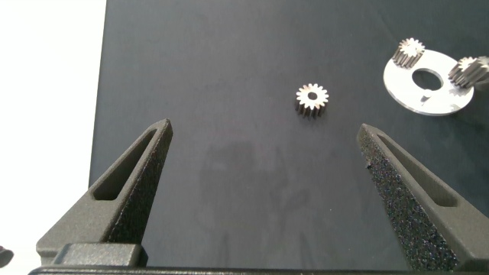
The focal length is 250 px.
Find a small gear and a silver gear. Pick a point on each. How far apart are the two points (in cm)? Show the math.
Small gear: at (311, 100), depth ≈ 40.6 cm
Silver gear: at (469, 72), depth ≈ 39.1 cm
Gap in the image plane ≈ 25.2 cm
Depth gap = 40.6 − 39.1 = 1.5 cm
Straight-line distance = √(gap in the image plane² + depth gap²) = √(25.2² + 1.5²) = 25.2 cm
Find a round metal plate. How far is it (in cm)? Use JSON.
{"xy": [440, 102], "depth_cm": 40.2}
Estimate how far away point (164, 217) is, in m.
0.356
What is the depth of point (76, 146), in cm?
42.0
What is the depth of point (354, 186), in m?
0.359
